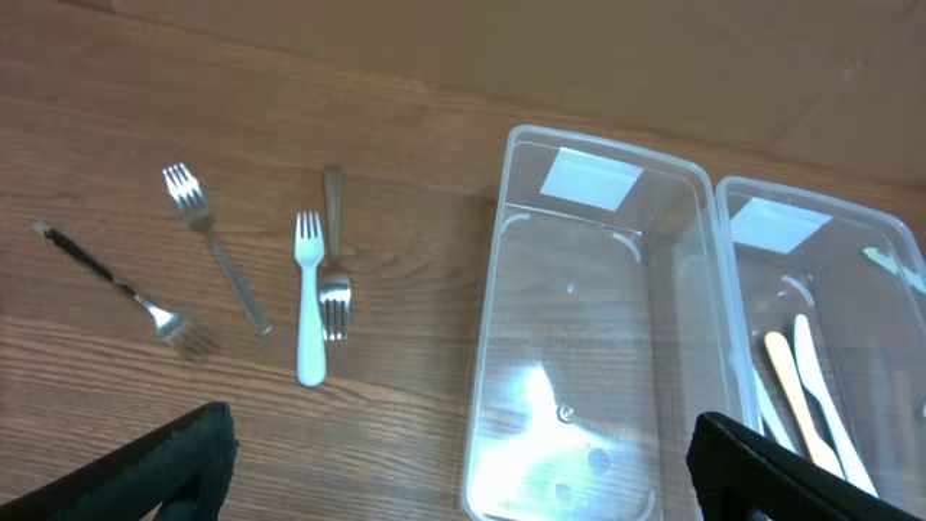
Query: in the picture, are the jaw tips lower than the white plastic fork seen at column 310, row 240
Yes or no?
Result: Yes.
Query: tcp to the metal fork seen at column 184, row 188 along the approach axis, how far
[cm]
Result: 34.1 centimeters.
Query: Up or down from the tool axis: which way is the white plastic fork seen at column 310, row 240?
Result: Down.
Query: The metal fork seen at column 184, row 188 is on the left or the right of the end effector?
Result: Left.
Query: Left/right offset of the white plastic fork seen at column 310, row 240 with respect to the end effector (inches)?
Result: Left 5.5 inches.
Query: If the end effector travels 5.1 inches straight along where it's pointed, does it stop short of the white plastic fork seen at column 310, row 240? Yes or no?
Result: Yes.
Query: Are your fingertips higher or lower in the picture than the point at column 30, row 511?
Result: Higher.
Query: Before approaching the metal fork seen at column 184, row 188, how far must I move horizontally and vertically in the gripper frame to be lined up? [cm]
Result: Left 25.6 centimeters; down 5.5 centimeters.
